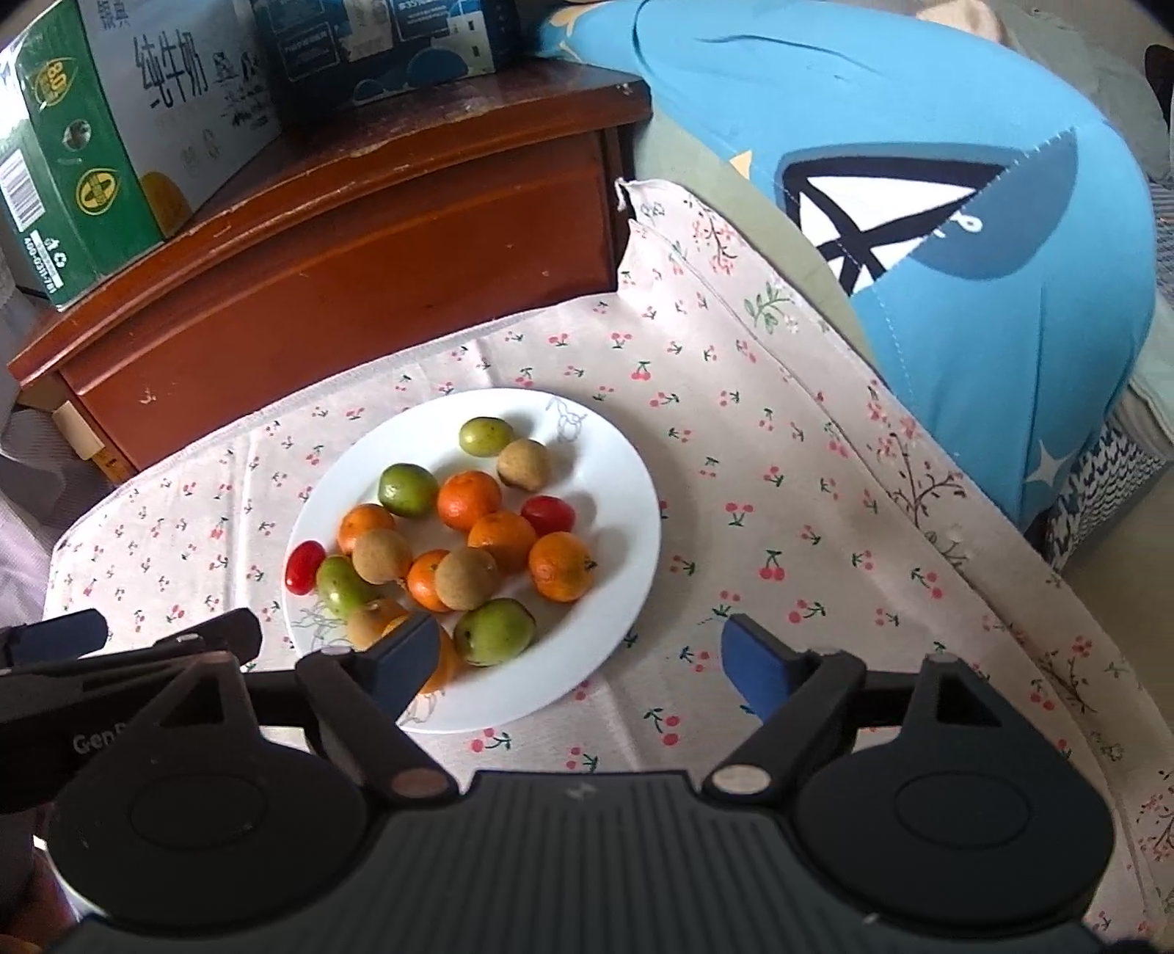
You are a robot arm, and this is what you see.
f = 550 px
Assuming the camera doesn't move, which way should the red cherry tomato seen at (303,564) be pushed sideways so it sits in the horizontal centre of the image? right
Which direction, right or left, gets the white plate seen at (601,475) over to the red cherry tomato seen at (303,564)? left
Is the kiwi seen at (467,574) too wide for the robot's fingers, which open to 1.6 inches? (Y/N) N
